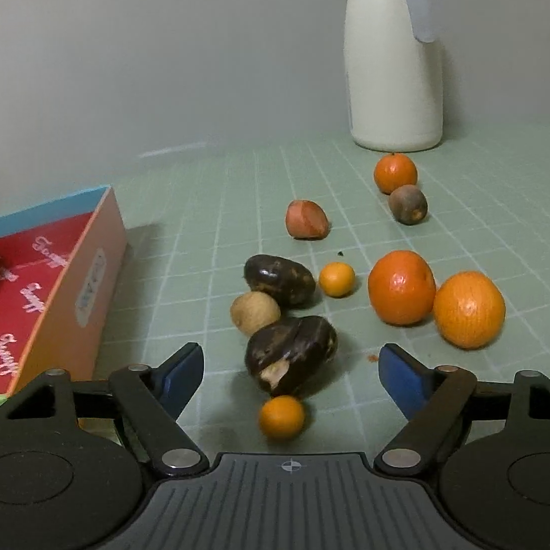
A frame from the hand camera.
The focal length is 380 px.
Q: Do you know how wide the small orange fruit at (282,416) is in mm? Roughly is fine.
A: About 20 mm.
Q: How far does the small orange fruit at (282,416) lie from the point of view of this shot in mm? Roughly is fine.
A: About 145 mm.
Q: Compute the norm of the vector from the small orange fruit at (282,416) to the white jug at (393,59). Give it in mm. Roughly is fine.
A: About 398 mm.
